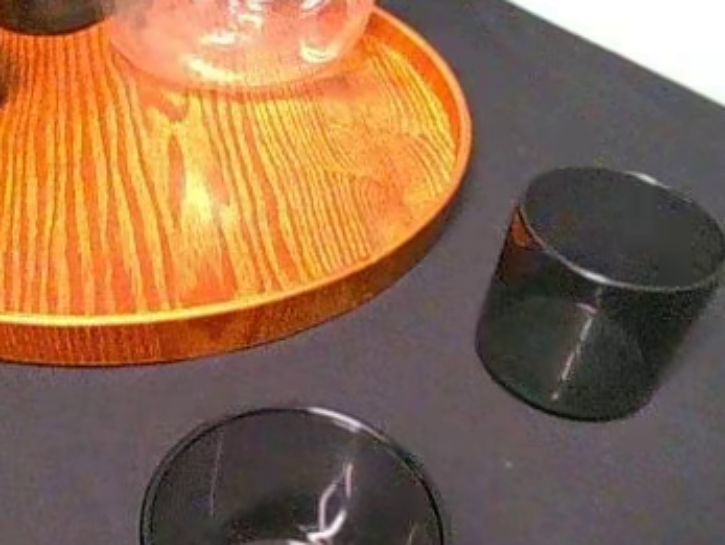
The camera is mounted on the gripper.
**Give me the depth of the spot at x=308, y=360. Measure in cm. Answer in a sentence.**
In camera coordinates, the spot at x=308, y=360 has a depth of 28.2 centimeters.

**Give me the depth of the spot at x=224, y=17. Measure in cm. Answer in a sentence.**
In camera coordinates, the spot at x=224, y=17 has a depth of 37.9 centimeters.

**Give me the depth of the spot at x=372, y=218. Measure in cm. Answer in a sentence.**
In camera coordinates, the spot at x=372, y=218 has a depth of 34.3 centimeters.

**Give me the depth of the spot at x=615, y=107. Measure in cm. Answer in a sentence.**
In camera coordinates, the spot at x=615, y=107 has a depth of 45.5 centimeters.

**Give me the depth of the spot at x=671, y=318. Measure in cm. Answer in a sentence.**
In camera coordinates, the spot at x=671, y=318 has a depth of 25.0 centimeters.

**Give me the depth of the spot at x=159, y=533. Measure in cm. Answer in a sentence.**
In camera coordinates, the spot at x=159, y=533 has a depth of 17.6 centimeters.

